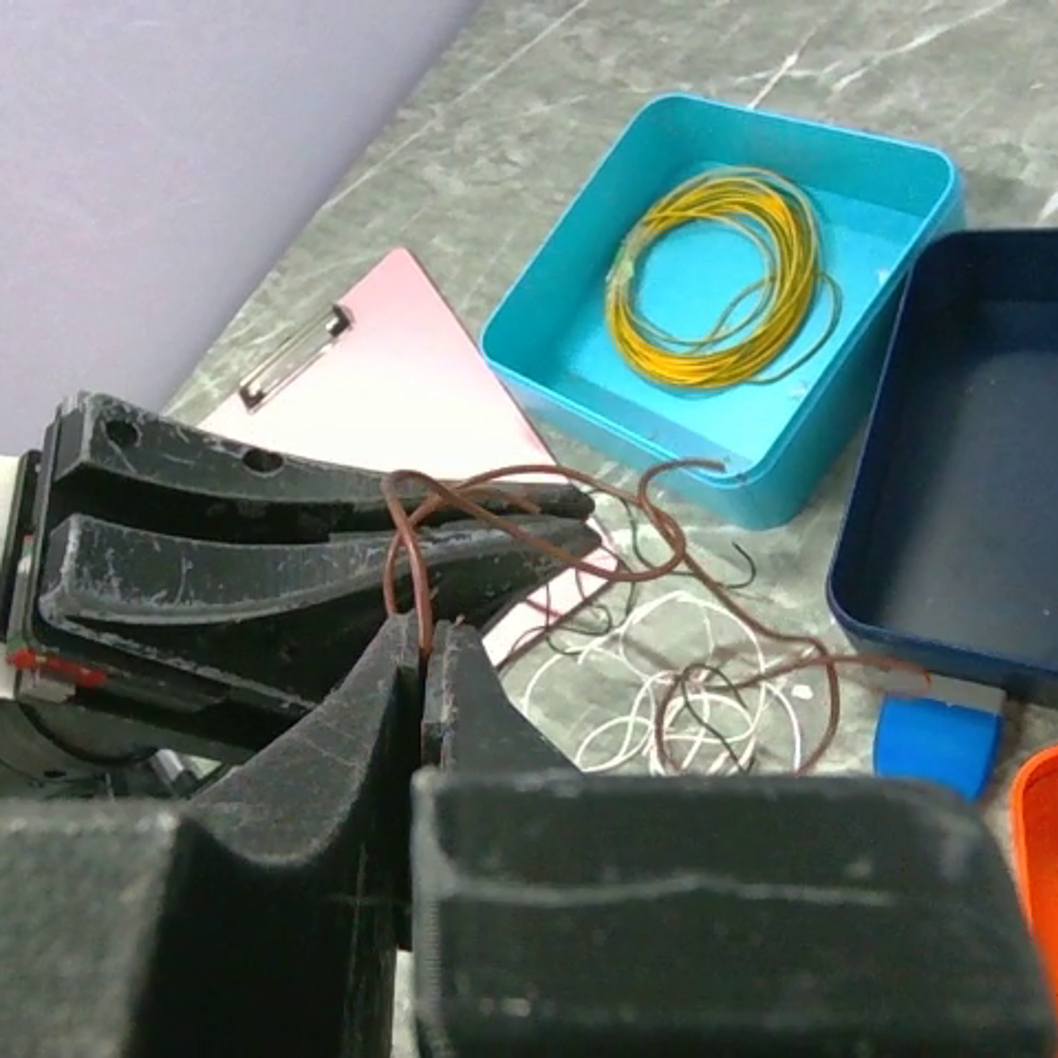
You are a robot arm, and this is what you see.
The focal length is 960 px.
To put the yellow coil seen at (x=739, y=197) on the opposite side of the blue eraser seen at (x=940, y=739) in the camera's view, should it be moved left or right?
right

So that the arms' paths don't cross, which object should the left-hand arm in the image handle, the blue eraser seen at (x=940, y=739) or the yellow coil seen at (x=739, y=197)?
the yellow coil

